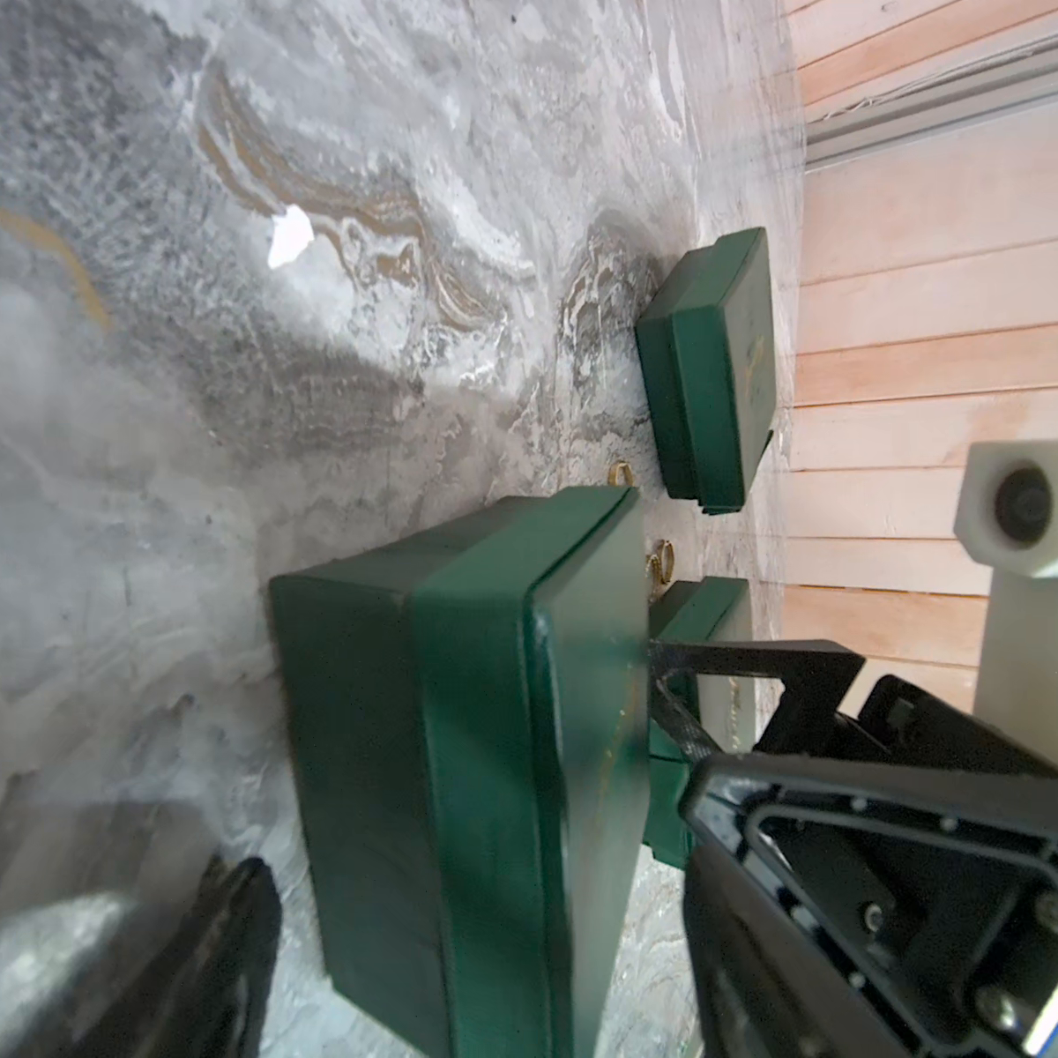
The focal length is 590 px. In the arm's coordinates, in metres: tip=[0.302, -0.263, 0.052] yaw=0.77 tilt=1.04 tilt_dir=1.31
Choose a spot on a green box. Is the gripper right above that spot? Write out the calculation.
Green box: pixel (463, 644)
Going straight down, the gripper lands at: (480, 876)
Error right in the image ~ -0.014 m
Error up in the image ~ 0.037 m
Image right, in the arm's axes = (cos(yaw), sin(yaw)) = (cos(0.77), sin(0.77)) = (0.718, 0.696)
Image up, in the arm's axes = (-sin(yaw), cos(yaw)) = (-0.696, 0.718)
Move = error right * image right + error up * image up = -0.014 * (0.718, 0.696) + 0.037 * (-0.696, 0.718) = (-0.036, 0.017) m
Goal = tip + move = (0.302, -0.263) + (-0.036, 0.017) = (0.266, -0.246) m
Distance to move = sqrt((-0.036)**2 + 0.017**2) = 0.040 m
Lined up (within 0.02 m)? 0.040 >= 0.02, so no
